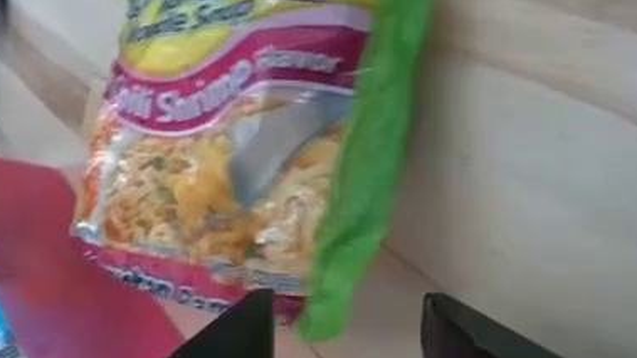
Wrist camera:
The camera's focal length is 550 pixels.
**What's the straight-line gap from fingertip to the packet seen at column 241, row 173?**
The packet seen at column 241, row 173 is 5.7 cm away.

